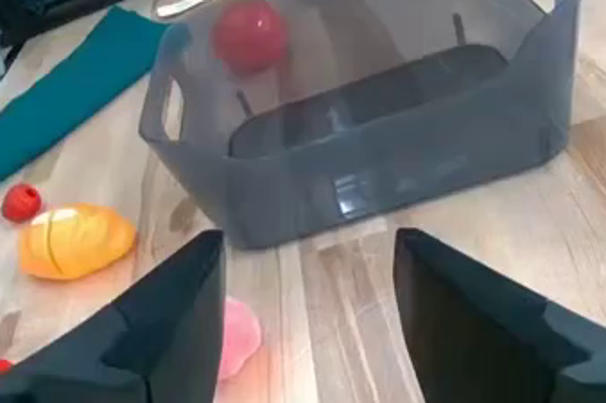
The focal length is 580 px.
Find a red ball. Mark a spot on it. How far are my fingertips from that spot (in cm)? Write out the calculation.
Where the fingertips would meet: pixel (319, 253), depth: about 10.9 cm
Red ball: pixel (248, 33), depth: about 37.1 cm
Ahead = object depth - fingertip depth = 37.1 - 10.9 = 26.2 cm
Right of the fingertips: about -2.0 cm
Down from the fingertips: about -9.6 cm
Distance = sqrt(ahead^2 + right^2 + down^2) = sqrt(26.2^2 + (-2.0)^2 + (-9.6)^2) = 28.0 cm
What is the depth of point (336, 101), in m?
0.375
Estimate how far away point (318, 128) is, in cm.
36.0
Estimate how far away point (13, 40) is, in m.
0.743
